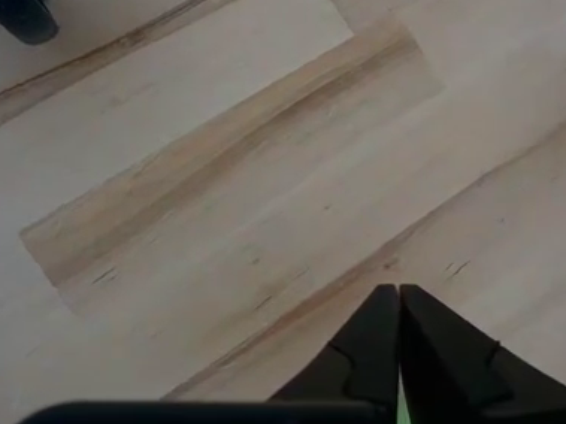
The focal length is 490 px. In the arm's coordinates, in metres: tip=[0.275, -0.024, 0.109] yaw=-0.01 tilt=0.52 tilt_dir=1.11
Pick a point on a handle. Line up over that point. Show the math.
Handle: pixel (24, 20)
Spot straight below the gripper: (314, 296)
Offset right in the picture ≈ -0.109 m
Offset up in the picture ≈ 0.097 m
Picture right, in the arm's axes = (cos(yaw), sin(yaw)) = (cos(-0.01), sin(-0.01)) = (1.000, -0.010)
Picture up, in the arm's axes = (-sin(yaw), cos(yaw)) = (0.010, 1.000)
Move = offset right · picture right + offset up · picture up = -0.109 · (1.000, -0.010) + 0.097 · (0.010, 1.000) = (-0.108, 0.098) m
Goal = tip + move = (0.275, -0.024) + (-0.108, 0.098) = (0.167, 0.074) m
Distance to move = √((-0.108)² + 0.098²) = 0.146 m
Lined up to begin with (within 0.02 m)? 0.146 ≥ 0.02, so no
